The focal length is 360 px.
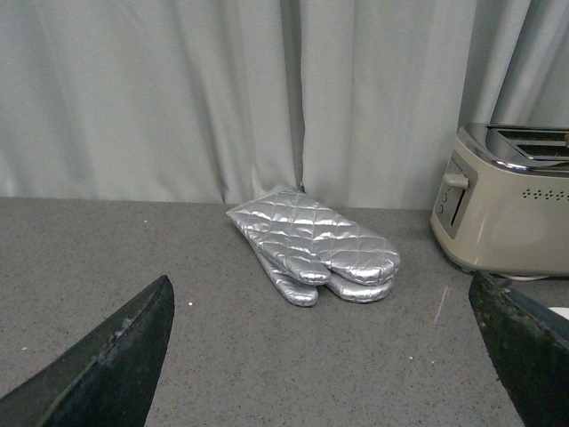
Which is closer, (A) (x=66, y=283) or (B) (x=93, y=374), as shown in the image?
(B) (x=93, y=374)

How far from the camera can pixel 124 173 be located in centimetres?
66.4

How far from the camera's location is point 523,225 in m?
0.463

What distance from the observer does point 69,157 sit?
647 millimetres

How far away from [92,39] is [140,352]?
0.605 m

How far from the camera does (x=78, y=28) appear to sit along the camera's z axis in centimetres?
52.6

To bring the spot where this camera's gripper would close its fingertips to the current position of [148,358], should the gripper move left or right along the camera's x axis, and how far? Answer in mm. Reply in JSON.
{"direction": "left", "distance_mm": 42}

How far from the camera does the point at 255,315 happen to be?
45.6 centimetres

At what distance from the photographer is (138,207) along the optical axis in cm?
66.7

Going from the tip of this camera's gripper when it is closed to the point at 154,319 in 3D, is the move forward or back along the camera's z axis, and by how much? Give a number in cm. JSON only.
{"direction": "back", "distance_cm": 1.8}

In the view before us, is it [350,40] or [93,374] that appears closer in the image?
[93,374]

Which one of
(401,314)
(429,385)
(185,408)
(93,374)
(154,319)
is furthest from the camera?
(401,314)

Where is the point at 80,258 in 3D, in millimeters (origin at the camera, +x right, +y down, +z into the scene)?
(-312, 61, 540)

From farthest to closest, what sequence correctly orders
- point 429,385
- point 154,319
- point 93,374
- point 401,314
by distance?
1. point 401,314
2. point 429,385
3. point 154,319
4. point 93,374

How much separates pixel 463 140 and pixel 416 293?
225 mm

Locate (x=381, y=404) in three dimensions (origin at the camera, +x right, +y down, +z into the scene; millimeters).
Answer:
(99, 189, 358)

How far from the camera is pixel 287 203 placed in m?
0.623

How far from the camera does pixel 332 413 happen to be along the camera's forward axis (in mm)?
350

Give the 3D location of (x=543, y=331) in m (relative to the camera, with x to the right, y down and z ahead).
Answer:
(0.054, 0.023, 0.073)

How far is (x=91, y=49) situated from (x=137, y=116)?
115mm

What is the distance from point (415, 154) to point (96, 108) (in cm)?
55.1

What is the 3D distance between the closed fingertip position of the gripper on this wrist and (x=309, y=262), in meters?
0.385

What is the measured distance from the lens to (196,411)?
0.347 metres

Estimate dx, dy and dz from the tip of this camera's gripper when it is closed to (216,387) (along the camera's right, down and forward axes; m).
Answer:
(-0.081, 0.158, 0.267)

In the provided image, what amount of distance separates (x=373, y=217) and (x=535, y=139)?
278 mm

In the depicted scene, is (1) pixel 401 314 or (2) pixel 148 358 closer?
(2) pixel 148 358

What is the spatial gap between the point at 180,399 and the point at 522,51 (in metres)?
0.671
